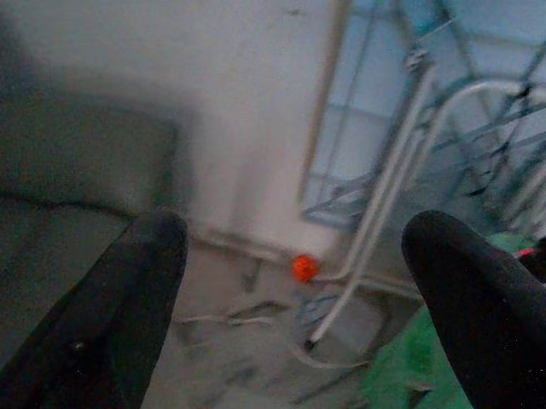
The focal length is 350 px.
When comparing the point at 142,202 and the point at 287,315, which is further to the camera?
the point at 287,315

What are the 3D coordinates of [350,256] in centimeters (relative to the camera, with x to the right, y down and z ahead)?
(21.2, 14.8, 99.9)

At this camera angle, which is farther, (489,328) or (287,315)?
(287,315)

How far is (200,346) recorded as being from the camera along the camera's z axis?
95.4 centimetres

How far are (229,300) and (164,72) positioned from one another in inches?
28.54

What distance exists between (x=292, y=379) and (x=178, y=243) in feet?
3.124

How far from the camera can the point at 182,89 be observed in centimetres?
104.4

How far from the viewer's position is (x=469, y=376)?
0.237 ft

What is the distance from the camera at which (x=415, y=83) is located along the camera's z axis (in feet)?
2.508

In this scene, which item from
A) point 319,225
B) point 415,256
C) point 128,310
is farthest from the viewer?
point 319,225

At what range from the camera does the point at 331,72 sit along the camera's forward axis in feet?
3.038

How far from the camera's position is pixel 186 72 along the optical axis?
3.338 feet

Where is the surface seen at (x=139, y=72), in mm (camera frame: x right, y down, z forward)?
(-415, -399, 1047)

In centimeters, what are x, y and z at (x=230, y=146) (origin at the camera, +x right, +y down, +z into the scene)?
(-14.4, -18.5, 110.1)

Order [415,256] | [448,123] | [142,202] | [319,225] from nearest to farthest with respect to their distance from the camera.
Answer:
[415,256], [142,202], [448,123], [319,225]

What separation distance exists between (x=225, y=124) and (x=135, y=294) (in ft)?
3.432

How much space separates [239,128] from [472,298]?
1.034 m

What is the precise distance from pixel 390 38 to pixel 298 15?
269 millimetres

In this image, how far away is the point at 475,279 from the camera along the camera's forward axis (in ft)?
0.235

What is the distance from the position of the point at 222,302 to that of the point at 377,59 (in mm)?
809

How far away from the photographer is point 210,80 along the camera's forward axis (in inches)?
39.89

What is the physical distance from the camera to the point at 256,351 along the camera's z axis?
0.971 metres

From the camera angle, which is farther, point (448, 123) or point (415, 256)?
point (448, 123)
